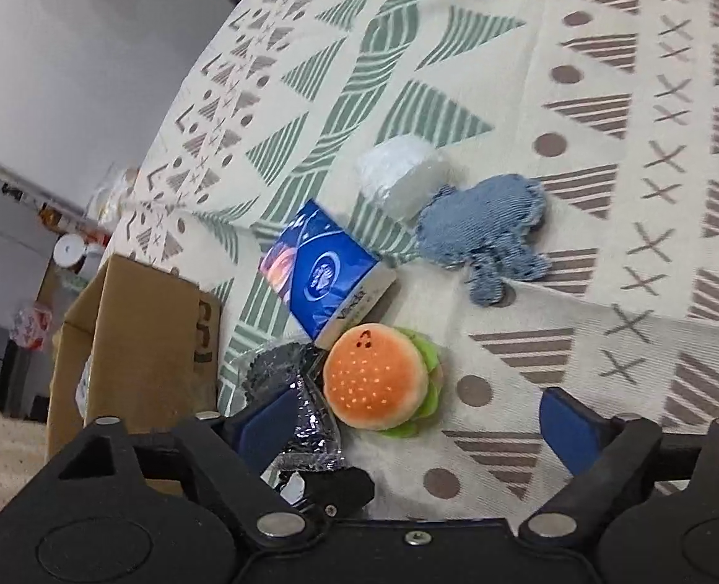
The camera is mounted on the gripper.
- For this image, determine the depth of the surface at x=417, y=64. Measure in centimetres.
= 28.7
- Who's farther from the camera here, the surface at x=288, y=269 or the surface at x=594, y=342?
= surface at x=288, y=269
- Quick check: how far is the surface at x=360, y=293 from the surface at x=594, y=342? Measure in centimetres.
= 10.8
- Tell me the distance from the camera to the surface at x=690, y=175. Measure in centimetres.
= 16.3
